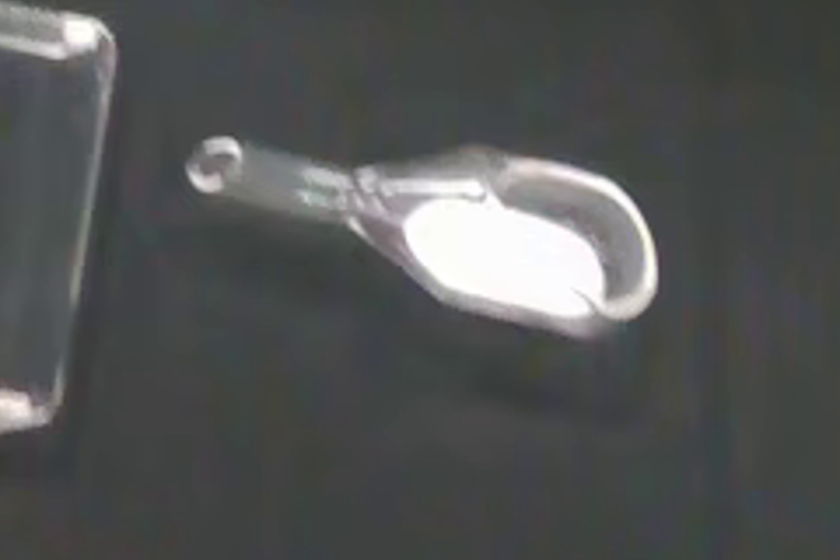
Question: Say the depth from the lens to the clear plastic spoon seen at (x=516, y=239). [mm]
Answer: The camera is 482 millimeters from the clear plastic spoon seen at (x=516, y=239).

